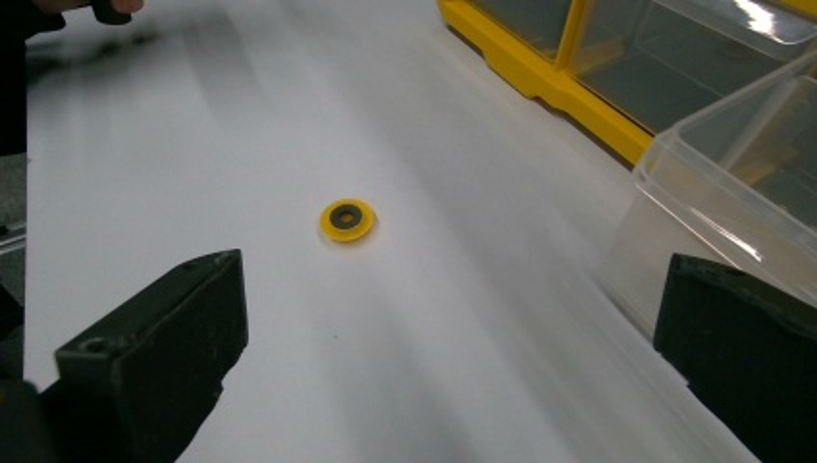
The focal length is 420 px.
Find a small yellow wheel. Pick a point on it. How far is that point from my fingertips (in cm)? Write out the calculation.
Where the fingertips would meet: pixel (441, 255), depth ≈ 11.2 cm
Small yellow wheel: pixel (347, 217), depth ≈ 23.6 cm
Ahead = object depth − fingertip depth = 23.6 − 11.2 = 12.4 cm
Right of the fingertips ≈ -4.3 cm
Down from the fingertips ≈ -1.5 cm
Straight-line distance = √(ahead² + right² + down²) = √(12.4² + (-4.3)² + (-1.5)²) = 13.2 cm
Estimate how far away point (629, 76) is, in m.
0.240
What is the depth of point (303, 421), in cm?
17.5
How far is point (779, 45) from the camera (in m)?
0.163
